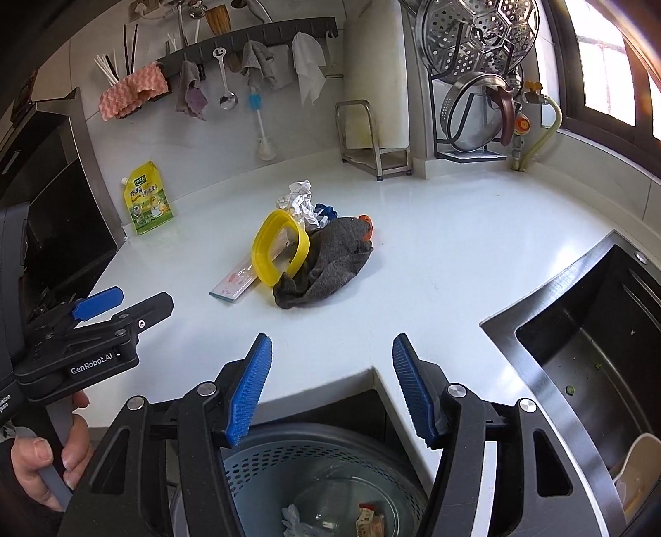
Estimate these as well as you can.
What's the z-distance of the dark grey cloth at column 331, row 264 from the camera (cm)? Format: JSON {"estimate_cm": 22.2}
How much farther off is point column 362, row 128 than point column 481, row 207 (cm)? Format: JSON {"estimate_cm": 12.4}
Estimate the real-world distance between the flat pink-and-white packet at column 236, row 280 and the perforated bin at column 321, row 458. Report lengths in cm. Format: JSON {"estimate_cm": 23.5}
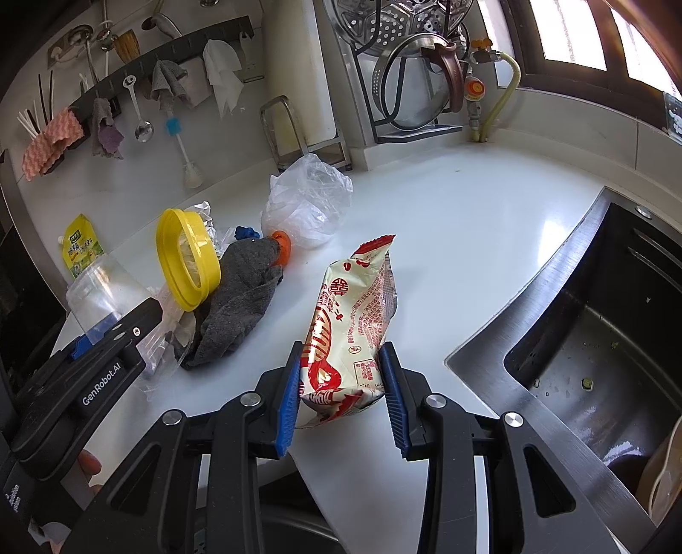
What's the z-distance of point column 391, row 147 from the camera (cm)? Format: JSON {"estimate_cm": 40.3}
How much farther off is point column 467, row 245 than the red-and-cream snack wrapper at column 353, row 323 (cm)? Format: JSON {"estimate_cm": 7.9}
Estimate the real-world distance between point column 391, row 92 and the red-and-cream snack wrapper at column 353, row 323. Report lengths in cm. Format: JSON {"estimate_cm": 35.2}
